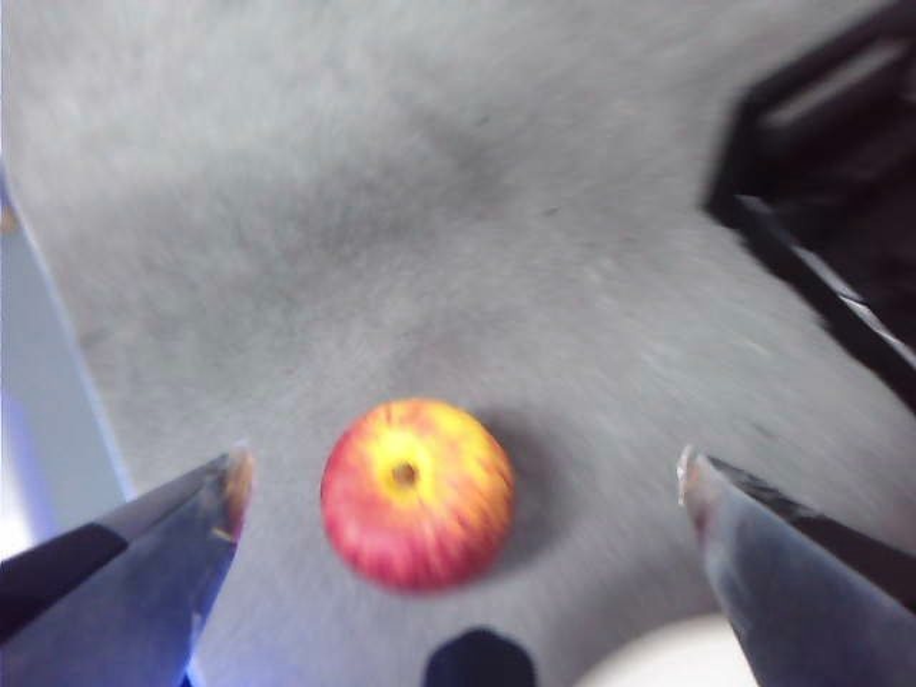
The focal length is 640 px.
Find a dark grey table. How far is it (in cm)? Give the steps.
Location: (431, 215)
Edges: (82, 343), (836, 343)
Apparent size = 836 - 82 = 754 px
Actual size ~ 38.0 cm
Depth = focal length * actual size / apparent size = 640 * 38.0 / 754 = 32.3 cm
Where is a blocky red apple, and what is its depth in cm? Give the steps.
Location: (417, 494)
Edges: (321, 494), (513, 494)
Apparent size = 513 - 321 = 192 px
Actual size ~ 7.0 cm
Depth = focal length * actual size / apparent size = 640 * 7.0 / 192 = 23.3 cm
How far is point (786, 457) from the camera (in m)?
0.28
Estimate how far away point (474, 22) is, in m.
0.41
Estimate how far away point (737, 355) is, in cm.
29.9
